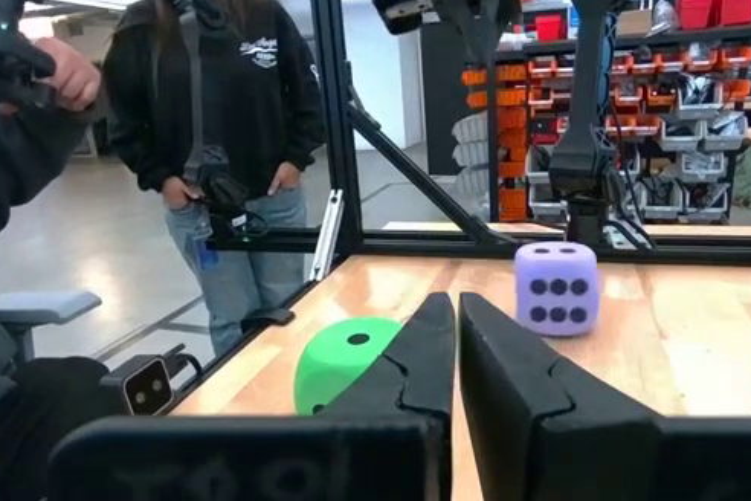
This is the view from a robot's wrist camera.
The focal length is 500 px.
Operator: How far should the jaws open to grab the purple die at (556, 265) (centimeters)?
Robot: 7.9 centimeters
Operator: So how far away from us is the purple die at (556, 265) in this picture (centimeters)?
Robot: 49.3 centimeters
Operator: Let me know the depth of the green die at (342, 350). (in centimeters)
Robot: 35.5 centimeters
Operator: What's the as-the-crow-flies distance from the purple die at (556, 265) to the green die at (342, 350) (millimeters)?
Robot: 246 millimeters
